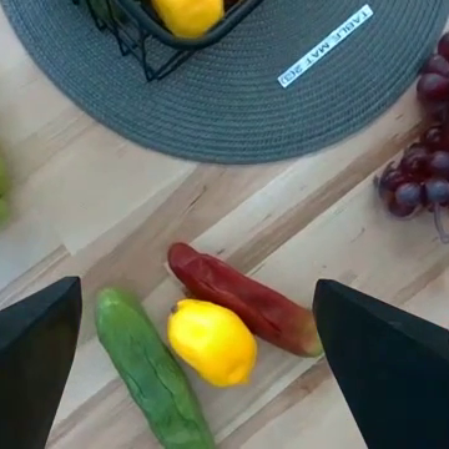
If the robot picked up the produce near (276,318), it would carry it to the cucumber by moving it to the left in the frame.
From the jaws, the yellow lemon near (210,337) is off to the right as seen in the photo.
